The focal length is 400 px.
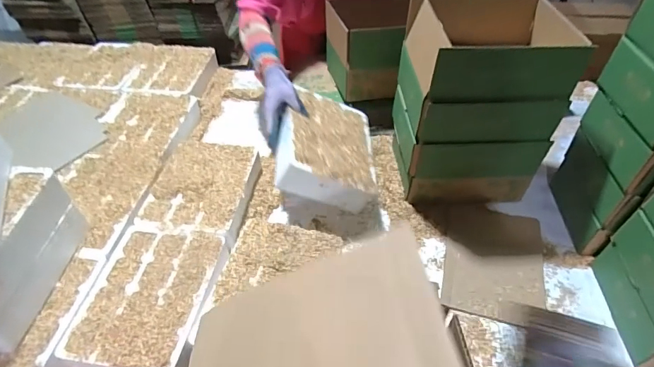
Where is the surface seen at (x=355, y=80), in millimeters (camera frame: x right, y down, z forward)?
(65, -237, 921)

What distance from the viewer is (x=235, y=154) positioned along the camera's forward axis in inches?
34.00

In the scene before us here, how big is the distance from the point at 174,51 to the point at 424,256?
90.5 centimetres

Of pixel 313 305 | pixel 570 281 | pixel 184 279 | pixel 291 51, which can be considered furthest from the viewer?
pixel 291 51

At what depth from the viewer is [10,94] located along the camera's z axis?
1.022 m

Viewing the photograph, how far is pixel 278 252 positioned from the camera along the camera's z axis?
688 mm

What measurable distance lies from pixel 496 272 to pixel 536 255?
0.087m

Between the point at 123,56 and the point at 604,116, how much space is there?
117.3 cm

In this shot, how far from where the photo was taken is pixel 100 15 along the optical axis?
1.586 meters

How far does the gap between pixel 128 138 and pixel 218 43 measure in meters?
0.912

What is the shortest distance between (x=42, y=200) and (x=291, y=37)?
33.40 inches

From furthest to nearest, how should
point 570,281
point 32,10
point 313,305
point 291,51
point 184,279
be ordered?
point 32,10, point 291,51, point 570,281, point 184,279, point 313,305

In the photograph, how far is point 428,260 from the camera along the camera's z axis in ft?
2.518

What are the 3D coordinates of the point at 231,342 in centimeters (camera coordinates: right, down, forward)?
(-9.0, 14.9, 37.7)

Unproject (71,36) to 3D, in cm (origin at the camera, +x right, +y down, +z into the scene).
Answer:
(-105.5, -60.8, 166.3)

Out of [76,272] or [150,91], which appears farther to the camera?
[150,91]

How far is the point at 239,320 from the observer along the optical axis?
1.311 feet

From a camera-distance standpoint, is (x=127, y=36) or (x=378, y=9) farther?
(x=127, y=36)

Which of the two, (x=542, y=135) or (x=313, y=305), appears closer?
(x=313, y=305)

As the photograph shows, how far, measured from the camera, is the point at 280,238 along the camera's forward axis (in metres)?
0.709

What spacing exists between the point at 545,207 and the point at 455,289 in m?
0.296

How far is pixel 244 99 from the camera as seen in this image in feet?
3.660

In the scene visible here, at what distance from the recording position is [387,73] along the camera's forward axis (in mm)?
916
